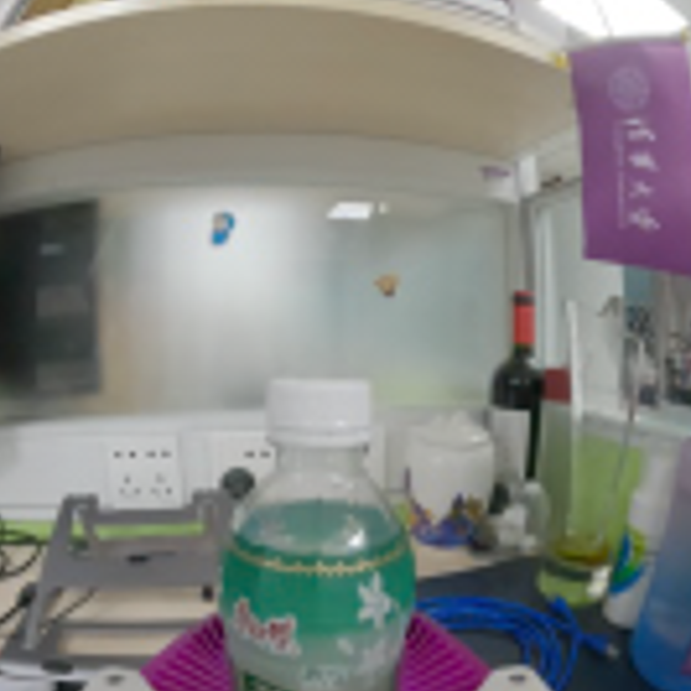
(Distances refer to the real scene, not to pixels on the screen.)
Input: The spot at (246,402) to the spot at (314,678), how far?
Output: 42.6 centimeters
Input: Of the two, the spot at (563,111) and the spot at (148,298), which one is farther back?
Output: the spot at (148,298)
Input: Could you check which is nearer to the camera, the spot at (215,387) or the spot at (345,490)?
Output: the spot at (345,490)
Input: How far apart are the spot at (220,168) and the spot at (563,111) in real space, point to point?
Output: 37.7 centimeters
